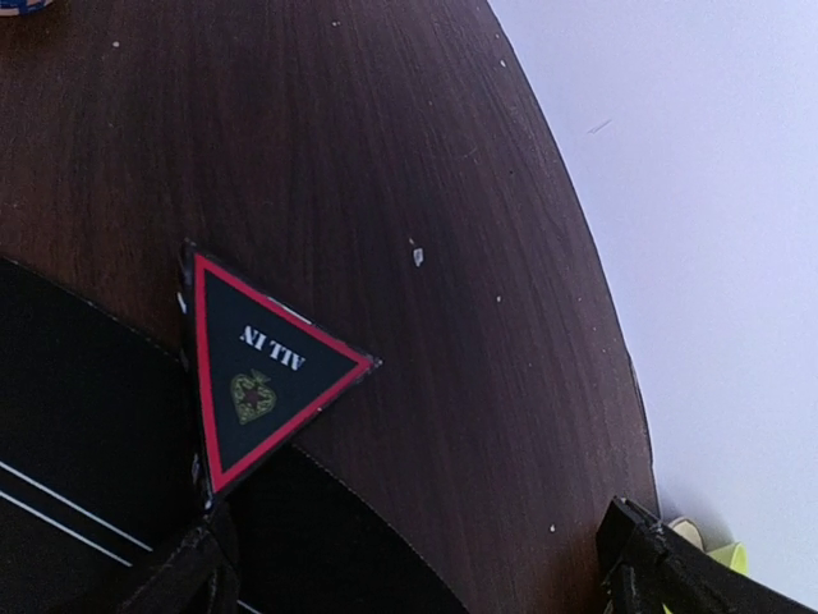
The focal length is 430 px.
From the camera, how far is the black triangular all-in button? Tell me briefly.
The distance between the lens and the black triangular all-in button is 4.2 in.
